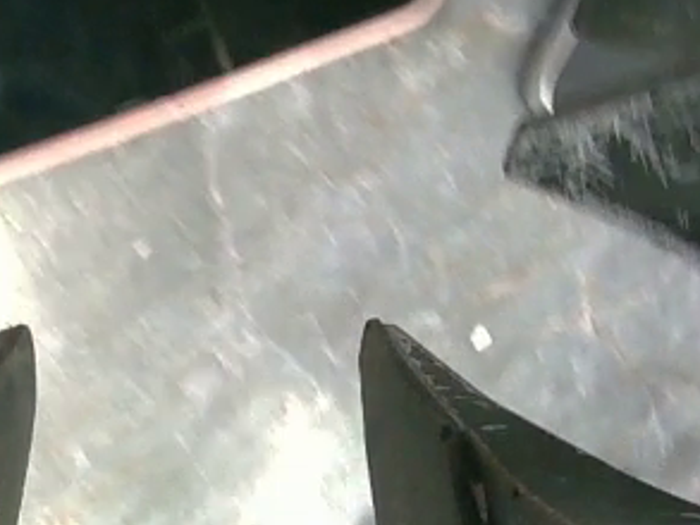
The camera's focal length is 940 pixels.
> Compute the depth of the spot at pixel column 173, row 56 in camera coordinates.
A: 4.3 cm
B: 41.7 cm
C: 9.2 cm
D: 19.6 cm
D
> Compute the depth of the spot at pixel column 63, row 435 in camera coordinates.
A: 22.2 cm
B: 41.4 cm
A
> Compute the depth of the spot at pixel column 63, row 194 in camera coordinates.
A: 28.4 cm
B: 20.2 cm
B
> Compute the depth of the spot at pixel column 631, row 330 in camera coordinates.
A: 37.7 cm
B: 67.7 cm
A
